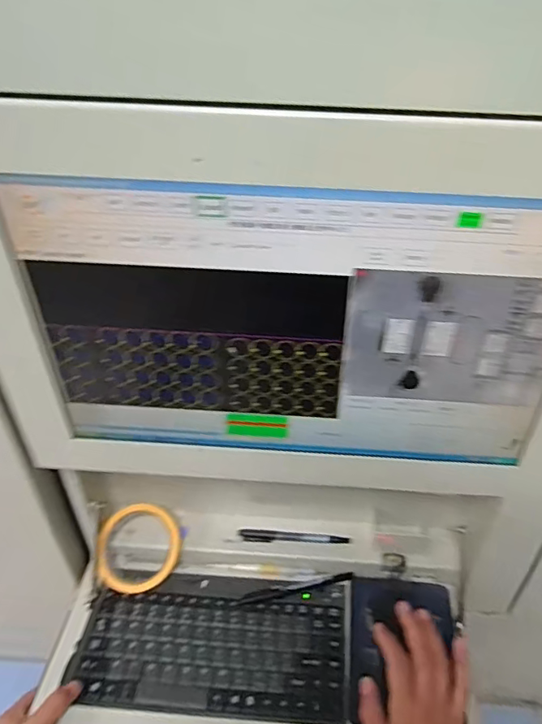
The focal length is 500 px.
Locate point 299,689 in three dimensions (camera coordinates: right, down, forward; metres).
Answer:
(0.034, 0.334, 0.561)

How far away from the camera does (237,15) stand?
55.4 centimetres

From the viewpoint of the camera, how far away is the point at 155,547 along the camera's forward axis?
0.669 metres

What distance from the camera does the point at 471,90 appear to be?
1.988 feet

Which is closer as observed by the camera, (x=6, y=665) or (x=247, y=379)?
(x=247, y=379)

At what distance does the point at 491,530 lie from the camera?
524mm

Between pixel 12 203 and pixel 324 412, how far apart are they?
0.284 meters

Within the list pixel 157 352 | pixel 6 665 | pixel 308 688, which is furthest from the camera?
pixel 6 665

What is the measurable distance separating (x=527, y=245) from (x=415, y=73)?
0.438 metres

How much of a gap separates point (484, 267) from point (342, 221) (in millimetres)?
104

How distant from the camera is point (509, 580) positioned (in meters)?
0.573

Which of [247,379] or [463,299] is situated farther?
[247,379]

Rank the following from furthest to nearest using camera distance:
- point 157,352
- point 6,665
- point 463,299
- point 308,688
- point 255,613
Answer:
point 6,665 > point 255,613 > point 308,688 > point 157,352 > point 463,299

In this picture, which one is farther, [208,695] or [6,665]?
[6,665]

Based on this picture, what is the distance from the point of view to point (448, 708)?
497 mm

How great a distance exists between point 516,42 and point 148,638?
823mm

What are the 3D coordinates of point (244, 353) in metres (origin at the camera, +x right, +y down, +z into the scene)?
(-0.019, -0.010, 0.401)

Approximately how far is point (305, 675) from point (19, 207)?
53.4cm

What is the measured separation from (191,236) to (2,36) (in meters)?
0.241

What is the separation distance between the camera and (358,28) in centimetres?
59.7

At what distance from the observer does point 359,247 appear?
0.329 meters

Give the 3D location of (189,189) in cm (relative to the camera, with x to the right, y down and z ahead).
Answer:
(-5.2, -11.5, 32.0)

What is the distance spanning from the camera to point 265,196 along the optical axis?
317 millimetres
